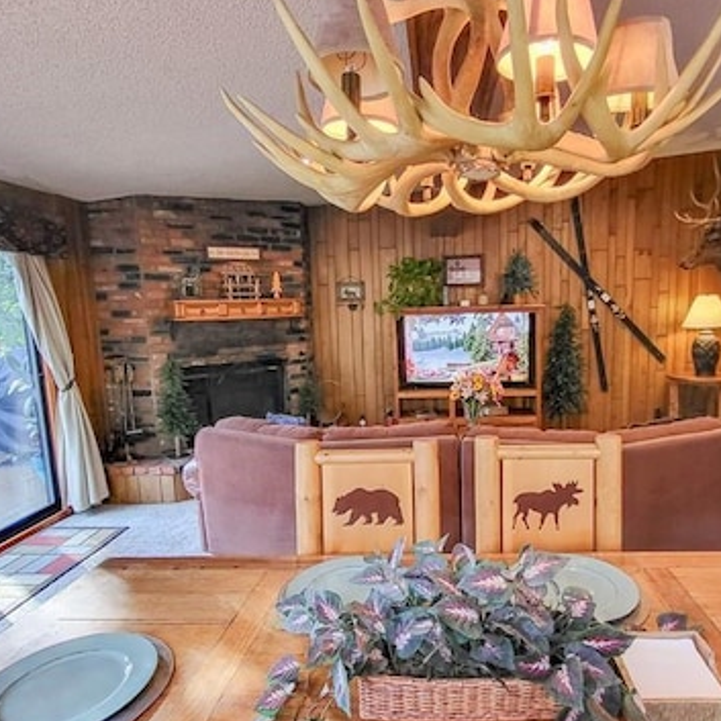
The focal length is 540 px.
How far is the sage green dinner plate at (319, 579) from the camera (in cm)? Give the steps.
Opposite edges: (283, 586), (370, 586)
Real size ~ 20.9 cm
Size in the image = 370 - 283 = 87 px
Distance from the camera = focal length * real size / size in the image = 540 * 20.9 / 87 = 129.7 cm
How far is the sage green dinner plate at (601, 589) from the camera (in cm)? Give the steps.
Opposite edges: (560, 555), (633, 613)
Real size ~ 21.2 cm
Size in the image = sqrt((633 - 560)**2 + (613 - 555)**2) = 93 px
Distance from the camera = focal length * real size / size in the image = 540 * 21.2 / 93 = 123.1 cm
